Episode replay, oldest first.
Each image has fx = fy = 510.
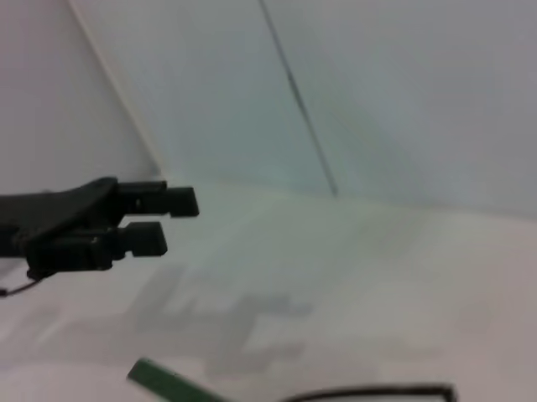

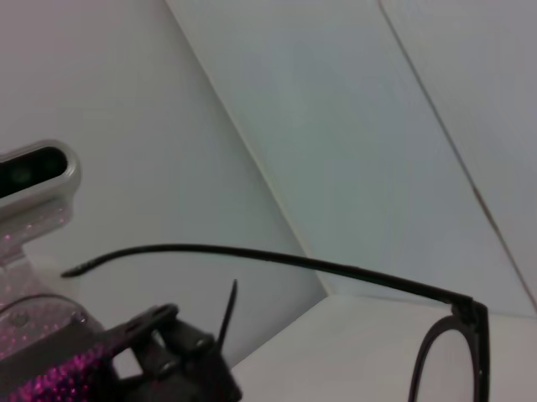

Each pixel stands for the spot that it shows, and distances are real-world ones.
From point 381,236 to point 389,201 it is seven centimetres.
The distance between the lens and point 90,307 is seventy centimetres.
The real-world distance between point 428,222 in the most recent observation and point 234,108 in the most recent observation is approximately thirty-seven centimetres.
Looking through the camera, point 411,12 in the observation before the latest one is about thirty-seven centimetres away.
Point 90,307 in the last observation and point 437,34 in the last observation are fifty-five centimetres apart.
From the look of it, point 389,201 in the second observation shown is fifty-nine centimetres from the camera.
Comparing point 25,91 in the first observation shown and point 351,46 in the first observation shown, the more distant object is point 25,91 in the first observation shown.
